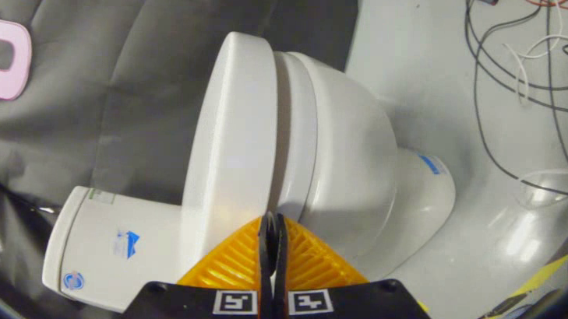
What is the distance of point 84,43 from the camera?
458 millimetres

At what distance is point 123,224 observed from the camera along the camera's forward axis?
0.442m

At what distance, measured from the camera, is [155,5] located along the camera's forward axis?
48.0cm

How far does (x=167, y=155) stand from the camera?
0.684 m

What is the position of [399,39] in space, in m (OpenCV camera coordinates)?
(0.317, -0.357, 0.564)

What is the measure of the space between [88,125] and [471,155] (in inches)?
36.74

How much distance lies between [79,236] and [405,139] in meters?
0.738

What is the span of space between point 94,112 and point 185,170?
1.096ft

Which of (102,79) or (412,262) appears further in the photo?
(102,79)

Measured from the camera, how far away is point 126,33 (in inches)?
19.28

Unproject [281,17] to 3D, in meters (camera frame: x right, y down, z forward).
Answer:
(-0.004, -0.450, 0.607)

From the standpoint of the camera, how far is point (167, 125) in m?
0.647

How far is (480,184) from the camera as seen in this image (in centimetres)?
37.1

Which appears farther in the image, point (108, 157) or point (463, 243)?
point (108, 157)

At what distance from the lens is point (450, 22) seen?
41.1 centimetres

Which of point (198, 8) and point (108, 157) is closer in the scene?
point (198, 8)

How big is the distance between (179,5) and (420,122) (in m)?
0.682
